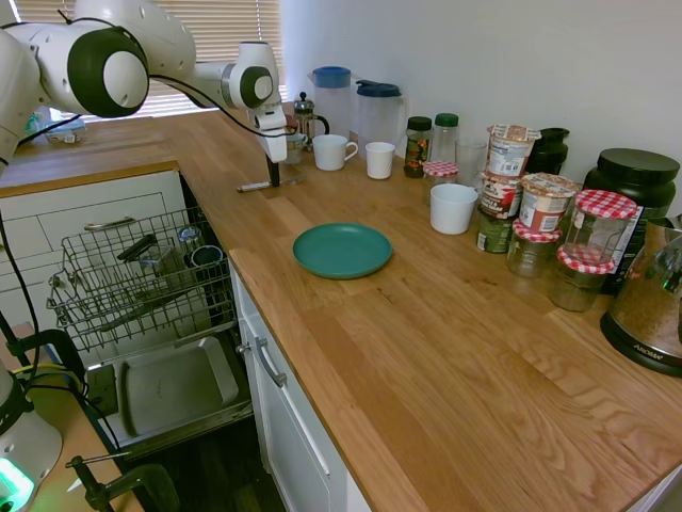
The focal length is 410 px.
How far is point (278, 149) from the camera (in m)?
0.978
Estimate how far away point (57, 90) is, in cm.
51.7
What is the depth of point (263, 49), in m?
0.908
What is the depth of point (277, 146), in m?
0.974
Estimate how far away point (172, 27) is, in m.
0.639
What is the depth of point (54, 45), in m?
0.499
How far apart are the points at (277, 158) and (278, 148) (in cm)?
2.3
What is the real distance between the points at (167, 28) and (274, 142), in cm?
36.4
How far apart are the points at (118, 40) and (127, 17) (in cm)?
8.2
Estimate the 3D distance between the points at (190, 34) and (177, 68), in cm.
6.1
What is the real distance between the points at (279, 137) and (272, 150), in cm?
3.7
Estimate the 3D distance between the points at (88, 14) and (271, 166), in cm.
54.6
